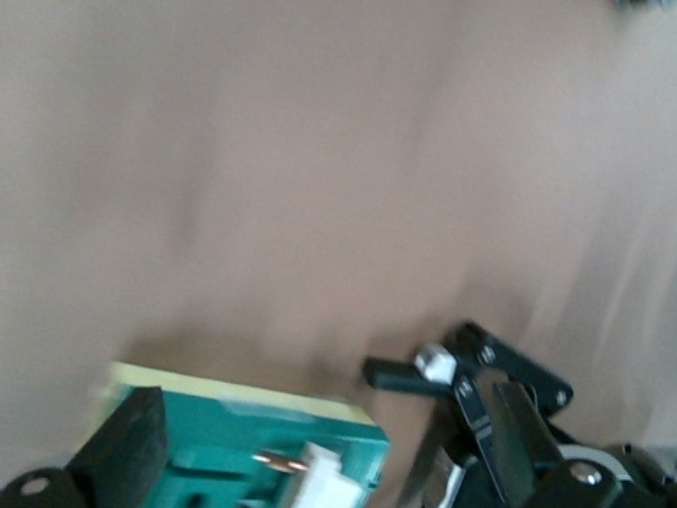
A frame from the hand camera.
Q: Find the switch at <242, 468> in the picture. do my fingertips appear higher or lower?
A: In the picture, the fingertips appear higher than the switch at <242, 468>.
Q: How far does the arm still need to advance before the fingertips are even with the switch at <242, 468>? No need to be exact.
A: Still 1 inch.
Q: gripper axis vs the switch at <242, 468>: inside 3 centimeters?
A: No.
